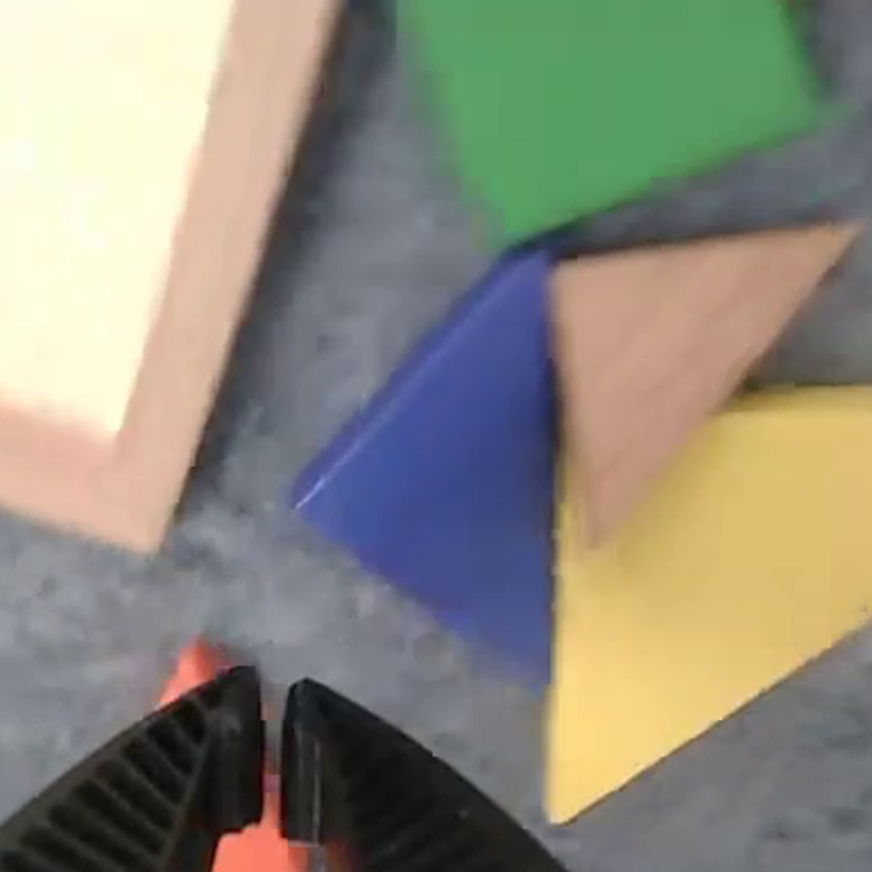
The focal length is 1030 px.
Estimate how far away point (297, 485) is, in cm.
14.1
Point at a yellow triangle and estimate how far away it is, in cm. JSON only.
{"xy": [755, 562], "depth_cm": 13.8}
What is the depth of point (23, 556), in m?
0.15
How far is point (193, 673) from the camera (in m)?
0.16
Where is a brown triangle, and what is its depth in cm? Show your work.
Pixel: (667, 336)
Edges: (571, 263), (730, 395)
Apparent size = sqrt((730 - 571)**2 + (395 - 263)**2) = 207 px
Real size ~ 2.5 cm
Distance = focal length * real size / apparent size = 1030 * 2.5 / 207 = 12.4 cm
